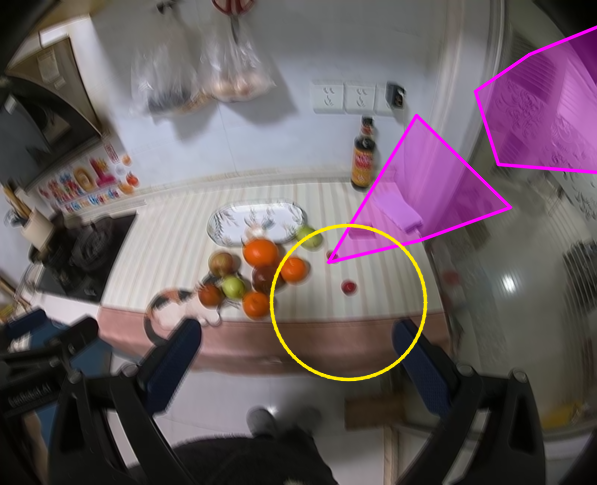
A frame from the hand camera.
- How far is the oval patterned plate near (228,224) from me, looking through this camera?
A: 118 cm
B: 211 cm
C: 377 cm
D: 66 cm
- D
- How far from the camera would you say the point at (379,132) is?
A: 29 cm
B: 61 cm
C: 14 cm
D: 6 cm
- B
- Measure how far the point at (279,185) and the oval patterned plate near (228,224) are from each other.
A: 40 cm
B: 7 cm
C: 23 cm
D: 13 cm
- C
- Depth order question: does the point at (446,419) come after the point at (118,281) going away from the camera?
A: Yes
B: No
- B
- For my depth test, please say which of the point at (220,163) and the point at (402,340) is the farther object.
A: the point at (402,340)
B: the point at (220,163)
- B
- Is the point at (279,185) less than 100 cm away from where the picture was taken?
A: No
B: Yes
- B
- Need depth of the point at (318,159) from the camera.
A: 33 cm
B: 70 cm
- B
